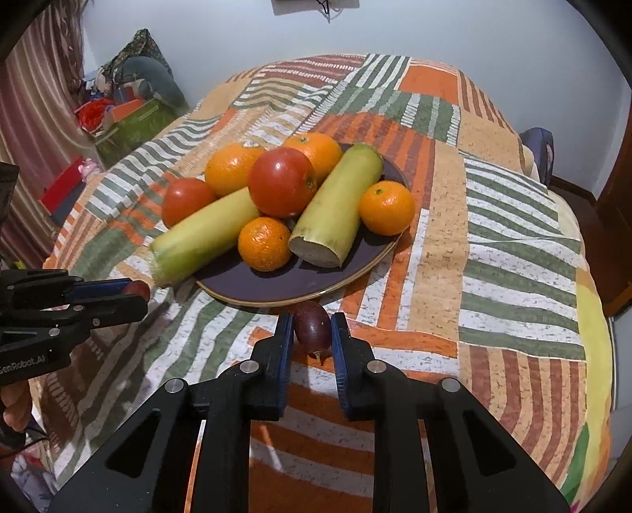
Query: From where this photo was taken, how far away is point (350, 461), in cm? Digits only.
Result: 8.5
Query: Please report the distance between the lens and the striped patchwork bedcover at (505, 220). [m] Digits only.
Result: 0.159
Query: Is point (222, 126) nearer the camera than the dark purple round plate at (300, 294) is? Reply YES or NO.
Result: NO
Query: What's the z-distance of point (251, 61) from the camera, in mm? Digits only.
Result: 948
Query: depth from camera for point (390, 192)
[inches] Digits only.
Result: 5.2
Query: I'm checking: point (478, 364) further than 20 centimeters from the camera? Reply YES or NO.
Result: NO
